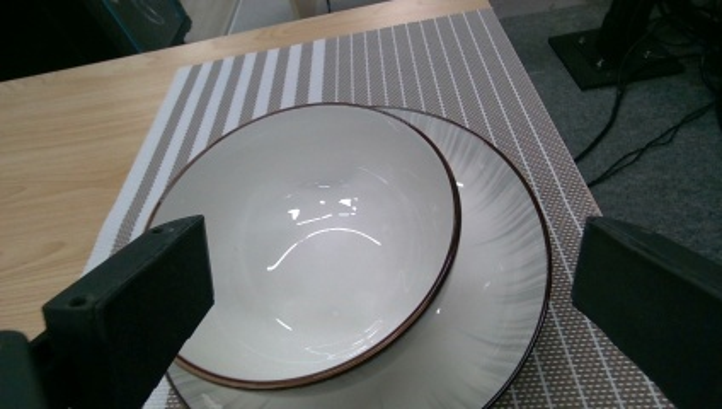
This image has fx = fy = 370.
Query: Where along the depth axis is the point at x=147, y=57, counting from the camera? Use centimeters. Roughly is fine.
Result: The camera is 40 cm from the point at x=147, y=57.
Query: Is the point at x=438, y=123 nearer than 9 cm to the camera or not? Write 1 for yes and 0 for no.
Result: 0
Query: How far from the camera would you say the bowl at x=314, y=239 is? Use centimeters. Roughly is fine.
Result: Roughly 20 cm.
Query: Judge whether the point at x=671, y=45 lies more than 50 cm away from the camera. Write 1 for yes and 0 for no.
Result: 1
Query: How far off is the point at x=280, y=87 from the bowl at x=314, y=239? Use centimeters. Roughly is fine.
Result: Just about 17 cm.
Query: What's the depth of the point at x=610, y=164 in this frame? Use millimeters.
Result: Roughly 985 mm from the viewpoint.
